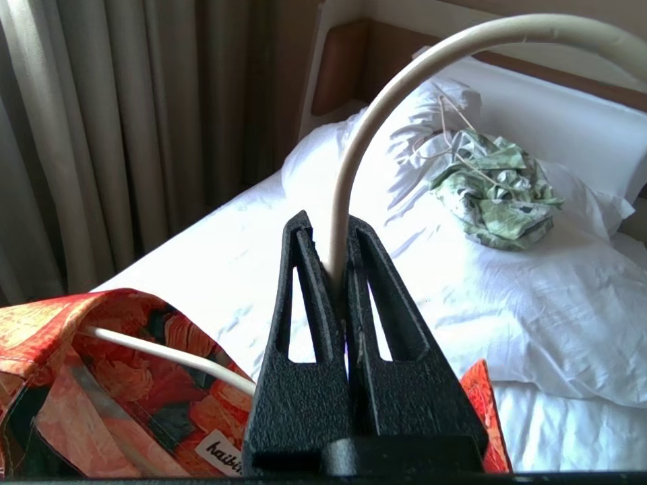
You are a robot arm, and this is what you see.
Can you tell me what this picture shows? A black gripper holds the pale handle of a red and orange patterned bag above a bed with white bedding, where a crumpled green-and-white item also lies.
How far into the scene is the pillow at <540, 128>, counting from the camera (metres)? Close to 1.29 m.
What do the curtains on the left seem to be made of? Fabric
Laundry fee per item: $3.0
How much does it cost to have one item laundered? The laundry fee is $3.0 per item.
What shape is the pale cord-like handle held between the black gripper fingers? A curved arch
